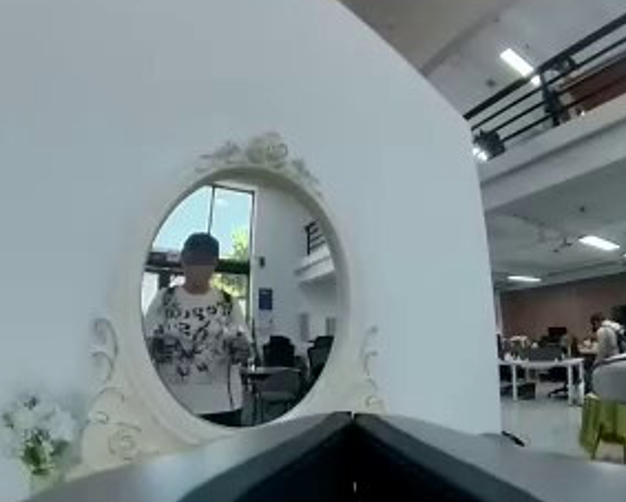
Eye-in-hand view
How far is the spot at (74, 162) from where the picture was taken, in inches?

About 24.0 inches.

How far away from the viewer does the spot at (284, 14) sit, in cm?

About 94.2 centimeters.

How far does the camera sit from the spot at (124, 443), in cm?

About 53.4 centimeters.

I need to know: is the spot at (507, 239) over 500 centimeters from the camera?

No.

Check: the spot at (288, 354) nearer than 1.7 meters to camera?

Yes.

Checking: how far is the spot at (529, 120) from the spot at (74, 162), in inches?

About 135.1 inches.

